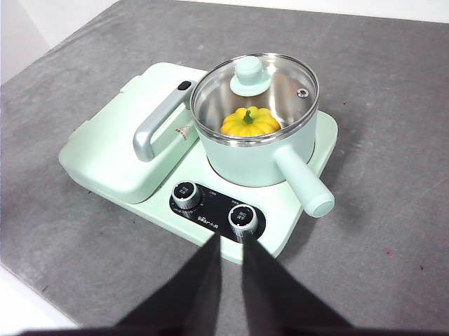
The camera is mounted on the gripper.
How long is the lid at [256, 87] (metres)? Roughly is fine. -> Probably 0.15 m.
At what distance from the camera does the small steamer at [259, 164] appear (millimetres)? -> Depth: 366 mm.
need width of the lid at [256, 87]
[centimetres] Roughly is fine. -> roughly 10 cm
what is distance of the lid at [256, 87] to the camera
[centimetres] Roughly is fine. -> About 35 cm.
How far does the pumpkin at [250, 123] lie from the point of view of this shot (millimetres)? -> It's roughly 395 mm from the lens.
